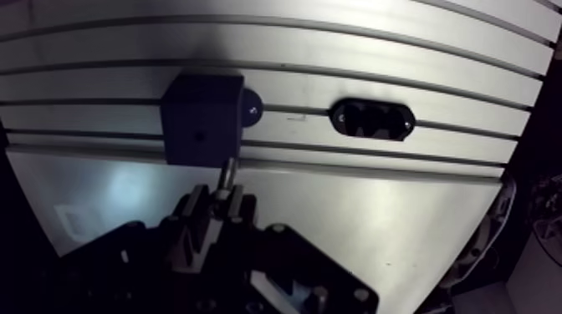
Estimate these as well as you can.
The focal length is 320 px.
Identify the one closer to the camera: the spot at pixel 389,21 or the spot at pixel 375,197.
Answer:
the spot at pixel 389,21
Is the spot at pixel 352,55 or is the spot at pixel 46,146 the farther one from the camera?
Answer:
the spot at pixel 46,146
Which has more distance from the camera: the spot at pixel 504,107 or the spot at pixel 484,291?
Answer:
the spot at pixel 484,291
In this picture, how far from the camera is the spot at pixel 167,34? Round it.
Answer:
31 centimetres
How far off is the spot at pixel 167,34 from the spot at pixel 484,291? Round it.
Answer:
303 centimetres
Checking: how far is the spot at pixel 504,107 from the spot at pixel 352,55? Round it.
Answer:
23 centimetres
